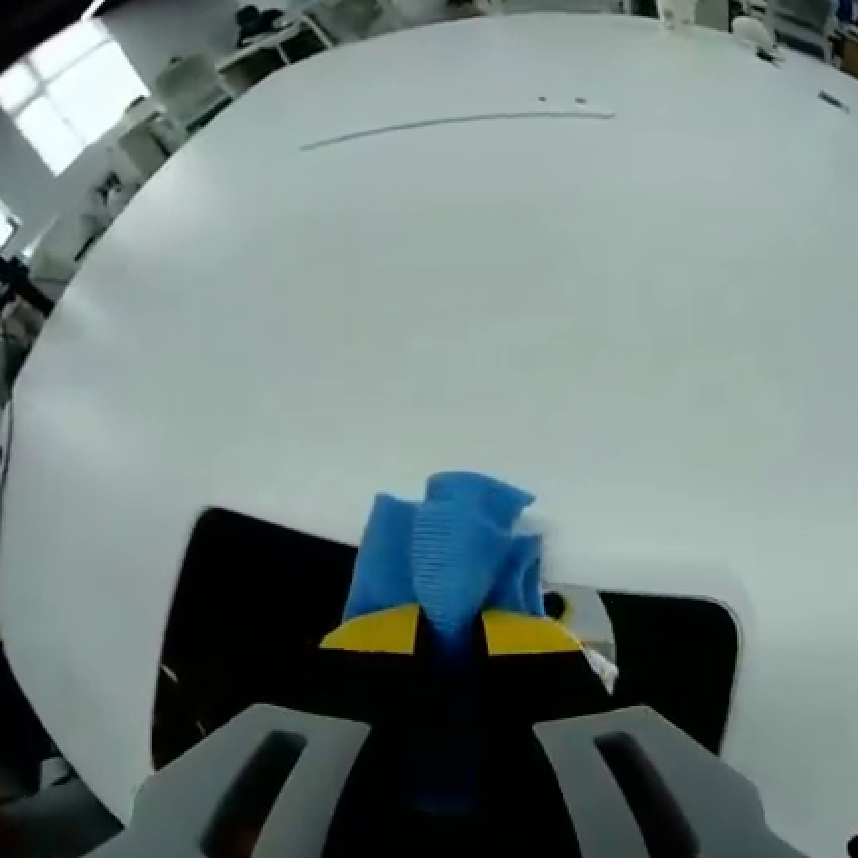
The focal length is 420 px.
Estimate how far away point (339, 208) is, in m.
0.266
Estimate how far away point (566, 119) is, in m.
0.256
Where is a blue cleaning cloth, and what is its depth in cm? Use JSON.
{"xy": [441, 552], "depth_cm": 10.9}
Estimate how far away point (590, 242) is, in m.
0.191
